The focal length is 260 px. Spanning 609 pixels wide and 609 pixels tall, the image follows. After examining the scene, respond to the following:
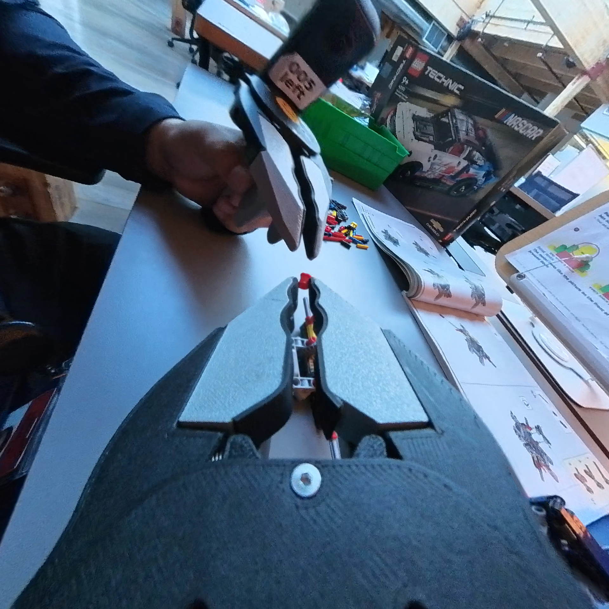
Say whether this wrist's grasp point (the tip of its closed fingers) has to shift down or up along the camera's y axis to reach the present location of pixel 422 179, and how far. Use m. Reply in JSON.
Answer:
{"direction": "up", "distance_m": 0.291}

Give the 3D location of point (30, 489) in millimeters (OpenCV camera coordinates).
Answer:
(-117, 79, 109)

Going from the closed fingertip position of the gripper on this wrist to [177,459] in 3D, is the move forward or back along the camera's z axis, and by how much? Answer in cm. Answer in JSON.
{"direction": "back", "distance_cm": 9.6}

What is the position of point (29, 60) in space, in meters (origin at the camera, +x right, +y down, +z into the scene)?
(-0.236, -0.209, 0.219)

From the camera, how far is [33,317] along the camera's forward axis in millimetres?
245

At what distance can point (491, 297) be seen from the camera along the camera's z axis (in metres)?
0.408

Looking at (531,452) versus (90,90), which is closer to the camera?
(90,90)

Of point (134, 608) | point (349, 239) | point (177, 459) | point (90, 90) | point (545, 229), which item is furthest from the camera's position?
point (545, 229)

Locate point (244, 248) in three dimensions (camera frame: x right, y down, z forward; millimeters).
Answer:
(-64, -60, 273)

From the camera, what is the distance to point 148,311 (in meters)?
0.182

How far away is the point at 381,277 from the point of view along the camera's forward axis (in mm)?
372

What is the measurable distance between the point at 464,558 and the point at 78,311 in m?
0.354

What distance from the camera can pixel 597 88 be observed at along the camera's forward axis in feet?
16.187

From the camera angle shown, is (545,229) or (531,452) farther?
(545,229)

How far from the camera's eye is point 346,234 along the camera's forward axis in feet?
1.316

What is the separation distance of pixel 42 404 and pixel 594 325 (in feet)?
2.047

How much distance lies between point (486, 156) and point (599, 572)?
619mm

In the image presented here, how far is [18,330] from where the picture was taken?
164 millimetres

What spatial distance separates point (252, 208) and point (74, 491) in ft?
0.588

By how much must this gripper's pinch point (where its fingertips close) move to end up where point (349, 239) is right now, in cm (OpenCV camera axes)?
(6.9, -8.5, 23.7)

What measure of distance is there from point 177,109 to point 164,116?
25.0 cm

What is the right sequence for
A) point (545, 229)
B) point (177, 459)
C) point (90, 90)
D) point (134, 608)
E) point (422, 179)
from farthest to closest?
point (422, 179), point (545, 229), point (90, 90), point (177, 459), point (134, 608)

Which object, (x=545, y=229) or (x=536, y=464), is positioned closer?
(x=536, y=464)

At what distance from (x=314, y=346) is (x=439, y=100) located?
694 mm

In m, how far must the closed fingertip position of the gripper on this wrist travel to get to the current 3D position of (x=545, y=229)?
0.528

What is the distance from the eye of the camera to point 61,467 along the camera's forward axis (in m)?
0.116

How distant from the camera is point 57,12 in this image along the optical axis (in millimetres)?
2299
